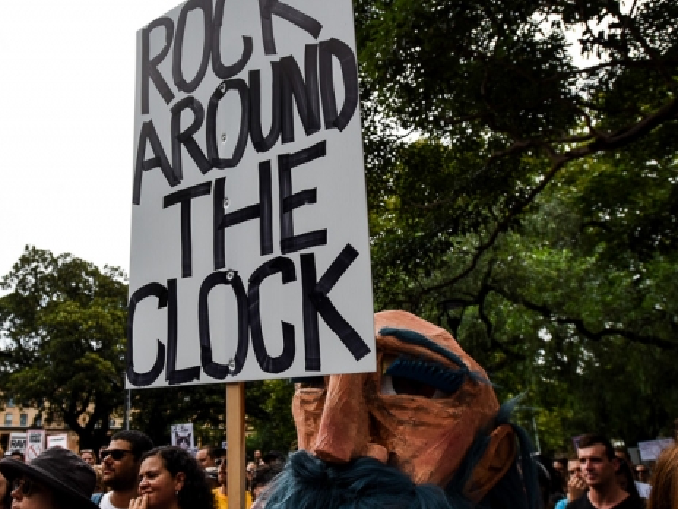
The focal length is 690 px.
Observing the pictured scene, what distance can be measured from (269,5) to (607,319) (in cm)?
1263

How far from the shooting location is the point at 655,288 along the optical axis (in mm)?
12875

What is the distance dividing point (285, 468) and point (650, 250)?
8069 mm

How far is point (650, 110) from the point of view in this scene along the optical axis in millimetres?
8671

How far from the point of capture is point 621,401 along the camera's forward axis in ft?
47.6

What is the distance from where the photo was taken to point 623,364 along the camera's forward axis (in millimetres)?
14123

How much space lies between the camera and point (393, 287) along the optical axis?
9.06m

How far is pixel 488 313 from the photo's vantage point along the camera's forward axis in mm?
14657

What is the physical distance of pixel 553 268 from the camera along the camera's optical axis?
1406cm

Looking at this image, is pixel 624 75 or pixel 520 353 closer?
pixel 624 75

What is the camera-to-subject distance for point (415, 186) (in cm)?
909

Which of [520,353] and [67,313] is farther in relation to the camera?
[67,313]

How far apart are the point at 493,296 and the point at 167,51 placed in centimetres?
1292

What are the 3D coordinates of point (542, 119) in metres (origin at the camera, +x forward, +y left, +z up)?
(8.12, -2.26, 1.50)

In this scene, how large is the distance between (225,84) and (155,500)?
211 cm

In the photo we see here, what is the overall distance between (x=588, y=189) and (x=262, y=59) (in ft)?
33.7

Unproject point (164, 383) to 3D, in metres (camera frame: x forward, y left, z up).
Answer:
(1.97, 0.51, -0.38)

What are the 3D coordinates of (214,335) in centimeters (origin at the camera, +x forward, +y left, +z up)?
(192, 36, -23)

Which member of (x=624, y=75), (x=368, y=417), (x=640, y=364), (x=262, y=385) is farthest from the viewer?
(x=262, y=385)

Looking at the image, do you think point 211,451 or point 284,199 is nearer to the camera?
point 284,199

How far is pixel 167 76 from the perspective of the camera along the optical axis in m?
2.31

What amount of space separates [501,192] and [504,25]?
97.5 inches

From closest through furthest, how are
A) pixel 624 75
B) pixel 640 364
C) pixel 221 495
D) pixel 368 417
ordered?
1. pixel 368 417
2. pixel 221 495
3. pixel 624 75
4. pixel 640 364
